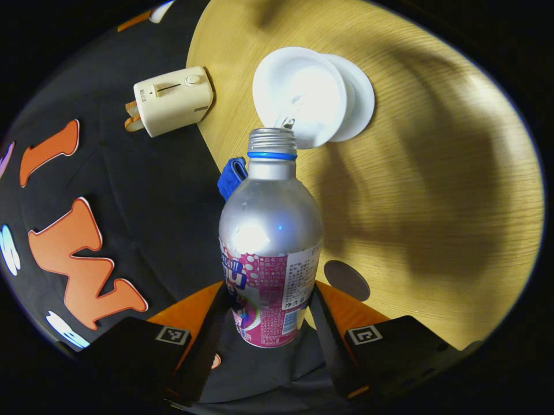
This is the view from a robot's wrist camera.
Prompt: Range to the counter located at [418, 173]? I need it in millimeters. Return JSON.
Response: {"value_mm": 112}

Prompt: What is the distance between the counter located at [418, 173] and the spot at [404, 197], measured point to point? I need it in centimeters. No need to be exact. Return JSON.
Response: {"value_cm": 3}

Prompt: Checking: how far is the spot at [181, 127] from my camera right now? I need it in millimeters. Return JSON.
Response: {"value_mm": 399}

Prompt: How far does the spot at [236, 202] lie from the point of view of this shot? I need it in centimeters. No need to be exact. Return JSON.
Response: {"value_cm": 9}

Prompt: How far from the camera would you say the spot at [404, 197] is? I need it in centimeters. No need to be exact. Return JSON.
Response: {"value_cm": 13}

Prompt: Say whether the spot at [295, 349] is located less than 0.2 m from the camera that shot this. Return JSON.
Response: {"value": false}

